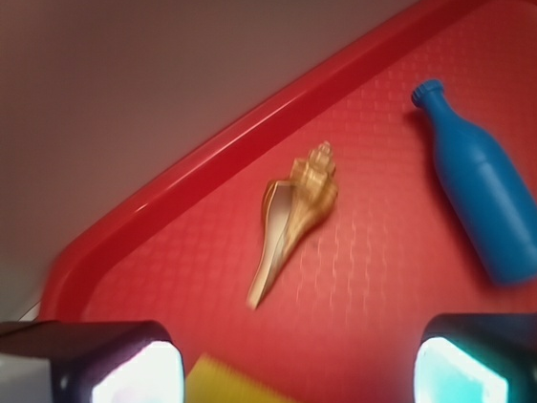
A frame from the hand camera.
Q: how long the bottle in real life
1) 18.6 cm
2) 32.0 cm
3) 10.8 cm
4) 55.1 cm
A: 3)
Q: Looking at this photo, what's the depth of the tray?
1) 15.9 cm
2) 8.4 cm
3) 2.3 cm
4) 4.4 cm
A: 1)
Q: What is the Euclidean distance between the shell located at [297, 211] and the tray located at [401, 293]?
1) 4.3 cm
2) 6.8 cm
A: 2)
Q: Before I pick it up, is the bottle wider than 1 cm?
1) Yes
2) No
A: 1)
